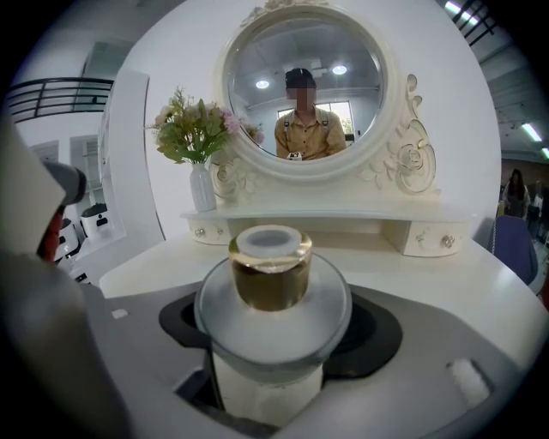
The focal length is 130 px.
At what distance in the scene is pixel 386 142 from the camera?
0.698ft

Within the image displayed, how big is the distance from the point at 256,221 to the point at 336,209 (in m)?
0.24

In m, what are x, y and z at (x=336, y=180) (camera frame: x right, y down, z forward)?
(0.144, -0.088, 0.286)

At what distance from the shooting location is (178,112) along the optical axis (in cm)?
21.7

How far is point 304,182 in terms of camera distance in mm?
314

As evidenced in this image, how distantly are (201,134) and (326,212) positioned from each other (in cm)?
35.3

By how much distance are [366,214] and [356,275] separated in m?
0.10

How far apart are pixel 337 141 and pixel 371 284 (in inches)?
34.43

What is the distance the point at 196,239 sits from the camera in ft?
1.12

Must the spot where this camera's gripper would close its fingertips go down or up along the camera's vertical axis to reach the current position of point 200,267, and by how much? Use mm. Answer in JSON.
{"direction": "down", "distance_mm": 53}

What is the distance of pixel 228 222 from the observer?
29.9 cm

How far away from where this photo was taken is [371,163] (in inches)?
9.61

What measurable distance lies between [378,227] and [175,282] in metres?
0.47

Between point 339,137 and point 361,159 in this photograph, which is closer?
point 361,159

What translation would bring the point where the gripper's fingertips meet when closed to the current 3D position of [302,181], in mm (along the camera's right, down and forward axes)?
(72, -143, 204)

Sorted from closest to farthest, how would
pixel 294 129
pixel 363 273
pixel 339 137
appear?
pixel 363 273 < pixel 339 137 < pixel 294 129

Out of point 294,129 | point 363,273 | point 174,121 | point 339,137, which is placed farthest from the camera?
point 294,129

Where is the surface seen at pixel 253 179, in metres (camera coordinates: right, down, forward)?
(-0.064, -0.107, 0.356)

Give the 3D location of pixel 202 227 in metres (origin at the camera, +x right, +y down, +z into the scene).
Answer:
(-0.193, 0.027, 0.314)

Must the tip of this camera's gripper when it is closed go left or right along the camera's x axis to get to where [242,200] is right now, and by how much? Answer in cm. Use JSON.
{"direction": "left", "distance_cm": 9.7}

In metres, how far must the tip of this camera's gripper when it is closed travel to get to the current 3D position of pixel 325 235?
0.25

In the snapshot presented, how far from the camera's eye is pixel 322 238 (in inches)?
12.03

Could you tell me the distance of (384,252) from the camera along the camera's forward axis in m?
0.21

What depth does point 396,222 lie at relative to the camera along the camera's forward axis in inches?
7.99

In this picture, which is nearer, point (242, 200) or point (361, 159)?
point (361, 159)

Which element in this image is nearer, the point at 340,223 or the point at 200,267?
the point at 200,267

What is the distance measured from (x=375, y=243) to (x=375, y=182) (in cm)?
14.3
